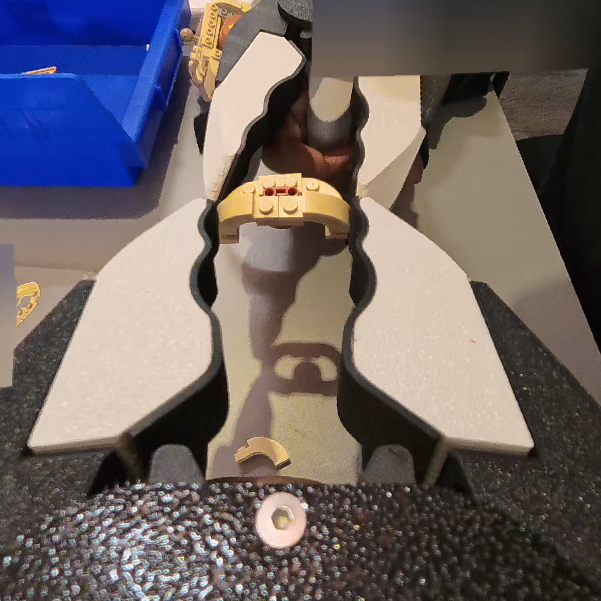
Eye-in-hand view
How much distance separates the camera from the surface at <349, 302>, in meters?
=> The depth is 0.258 meters.
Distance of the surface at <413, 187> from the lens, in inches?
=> Maybe 11.7 inches.
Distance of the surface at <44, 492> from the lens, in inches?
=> The depth is 2.3 inches.
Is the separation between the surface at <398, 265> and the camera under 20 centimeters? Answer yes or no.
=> Yes
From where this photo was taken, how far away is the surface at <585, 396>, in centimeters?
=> 7.3 centimeters from the camera.
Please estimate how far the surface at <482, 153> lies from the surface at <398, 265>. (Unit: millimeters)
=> Roughly 271 millimeters.
